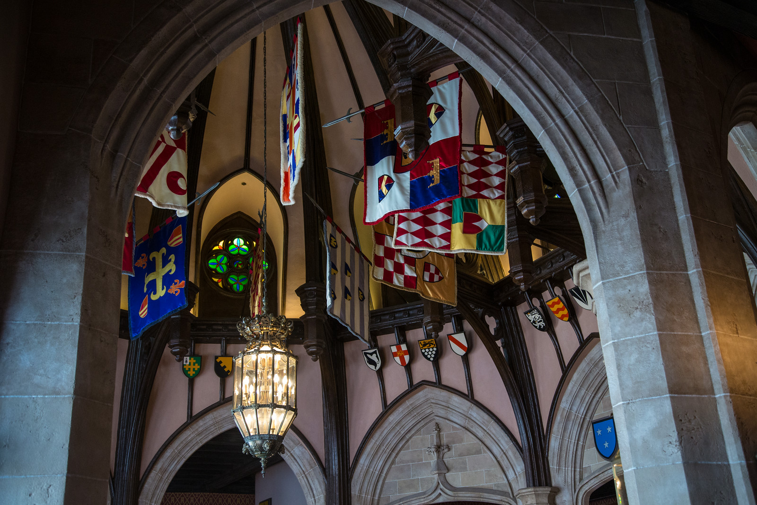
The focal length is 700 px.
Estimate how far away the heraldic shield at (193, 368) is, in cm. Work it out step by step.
Opposite edges: (191, 356), (191, 378)
Actual size ≈ 32.8 cm
Apparent size = 378 - 356 = 22 px
Depth = focal length × actual size / apparent size = 700 × 32.8 / 22 = 1043.6 cm
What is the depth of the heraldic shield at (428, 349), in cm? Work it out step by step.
Opposite edges: (430, 338), (430, 361)
Actual size ≈ 33.2 cm
Apparent size = 361 - 338 = 23 px
Depth = focal length × actual size / apparent size = 700 × 33.2 / 23 = 1010.4 cm
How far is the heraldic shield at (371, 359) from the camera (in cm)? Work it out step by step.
Opposite edges: (369, 348), (376, 370)
Actual size ≈ 34.2 cm
Apparent size = √((376 - 369)² + (370 - 348)²) = 23 px
Depth = focal length × actual size / apparent size = 700 × 34.2 / 23 = 1040.9 cm
